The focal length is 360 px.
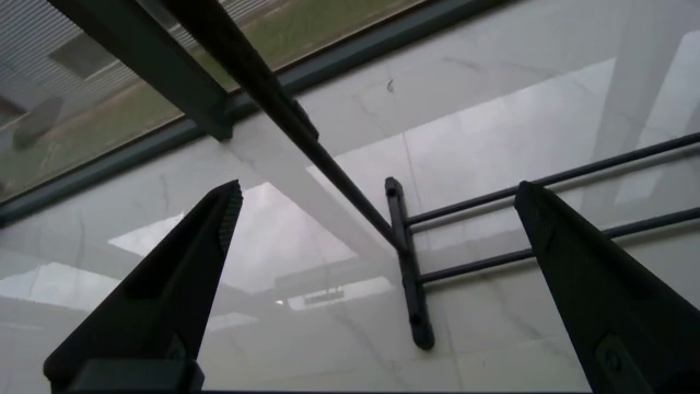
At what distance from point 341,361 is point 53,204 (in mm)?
1428

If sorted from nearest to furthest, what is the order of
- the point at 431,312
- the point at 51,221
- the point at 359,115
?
the point at 431,312 < the point at 359,115 < the point at 51,221

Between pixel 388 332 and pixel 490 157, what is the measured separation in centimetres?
42.7

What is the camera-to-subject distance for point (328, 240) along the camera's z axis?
0.873 m

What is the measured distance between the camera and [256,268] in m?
0.929

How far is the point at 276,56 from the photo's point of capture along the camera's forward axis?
1.063 meters

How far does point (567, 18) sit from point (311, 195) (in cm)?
74.4

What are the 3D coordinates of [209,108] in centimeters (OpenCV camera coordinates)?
(-41.9, -27.1, 109.8)

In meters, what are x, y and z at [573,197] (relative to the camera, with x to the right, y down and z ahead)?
(0.427, 0.001, 0.663)

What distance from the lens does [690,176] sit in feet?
1.957

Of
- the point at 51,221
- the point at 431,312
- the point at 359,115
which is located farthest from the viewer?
the point at 51,221

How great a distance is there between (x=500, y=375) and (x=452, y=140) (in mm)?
488

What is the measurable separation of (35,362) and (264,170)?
37.06 inches

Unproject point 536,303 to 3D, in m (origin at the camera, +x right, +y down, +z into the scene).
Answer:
(0.336, 0.189, 0.624)

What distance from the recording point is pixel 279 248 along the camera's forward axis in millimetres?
925

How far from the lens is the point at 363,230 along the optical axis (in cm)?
84.0

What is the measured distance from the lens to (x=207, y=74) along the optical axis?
1.084 meters

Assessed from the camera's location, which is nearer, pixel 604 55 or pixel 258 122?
pixel 604 55

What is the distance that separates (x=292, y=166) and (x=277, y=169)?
0.052 m

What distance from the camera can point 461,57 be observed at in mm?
904

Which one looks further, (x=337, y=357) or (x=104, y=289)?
(x=104, y=289)

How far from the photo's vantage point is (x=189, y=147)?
48.94 inches
